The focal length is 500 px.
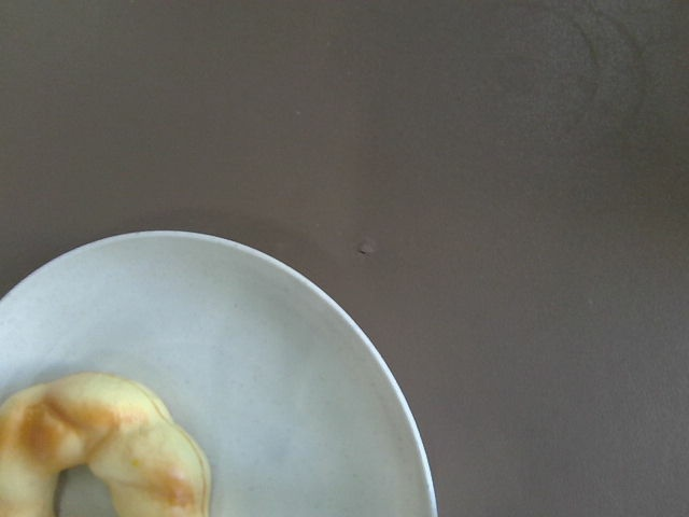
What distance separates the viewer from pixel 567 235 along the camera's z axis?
0.575 ft

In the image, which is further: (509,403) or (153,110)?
(153,110)

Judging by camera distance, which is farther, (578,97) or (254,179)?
(254,179)

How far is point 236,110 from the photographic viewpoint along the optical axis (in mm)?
208

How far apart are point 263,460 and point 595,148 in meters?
0.164

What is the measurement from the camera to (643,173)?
0.172 m

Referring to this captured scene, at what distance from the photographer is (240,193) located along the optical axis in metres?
0.204

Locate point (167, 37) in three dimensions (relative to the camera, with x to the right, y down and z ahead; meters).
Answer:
(-0.079, -0.097, 0.219)

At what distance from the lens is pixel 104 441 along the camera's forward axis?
0.171 meters

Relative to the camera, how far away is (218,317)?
189mm

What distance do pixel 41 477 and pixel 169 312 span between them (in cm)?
7.4

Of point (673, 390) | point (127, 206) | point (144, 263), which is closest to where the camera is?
point (673, 390)

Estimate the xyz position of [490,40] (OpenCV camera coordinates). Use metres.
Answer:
(0.055, -0.082, 0.188)

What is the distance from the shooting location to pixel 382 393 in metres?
0.169

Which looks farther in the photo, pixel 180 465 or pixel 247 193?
pixel 247 193

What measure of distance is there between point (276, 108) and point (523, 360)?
0.447ft

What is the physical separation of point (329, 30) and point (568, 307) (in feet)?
0.463

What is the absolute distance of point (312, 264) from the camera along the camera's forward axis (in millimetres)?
195

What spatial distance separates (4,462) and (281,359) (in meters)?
0.107

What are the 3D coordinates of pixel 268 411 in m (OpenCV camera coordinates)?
(-0.029, 0.057, 0.184)

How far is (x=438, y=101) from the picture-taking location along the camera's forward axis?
7.47 inches

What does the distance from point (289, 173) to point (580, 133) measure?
11.0cm

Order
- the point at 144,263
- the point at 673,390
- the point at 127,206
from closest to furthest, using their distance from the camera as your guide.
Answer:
1. the point at 673,390
2. the point at 144,263
3. the point at 127,206
